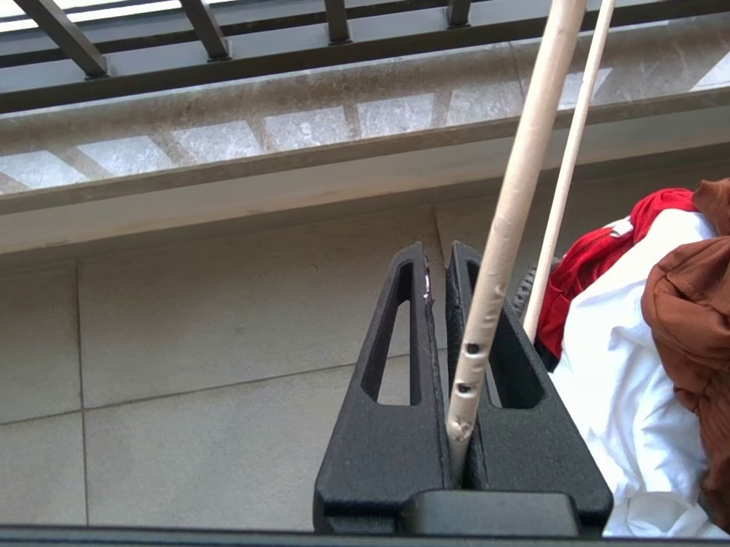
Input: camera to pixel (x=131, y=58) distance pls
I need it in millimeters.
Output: 530 mm
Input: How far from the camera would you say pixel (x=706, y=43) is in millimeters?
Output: 567 mm
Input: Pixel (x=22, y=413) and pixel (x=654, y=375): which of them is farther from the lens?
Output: Pixel (x=22, y=413)
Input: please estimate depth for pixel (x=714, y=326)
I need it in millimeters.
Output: 287 mm
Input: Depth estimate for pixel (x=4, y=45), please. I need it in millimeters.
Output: 538 mm
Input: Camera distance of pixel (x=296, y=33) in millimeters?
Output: 527 mm
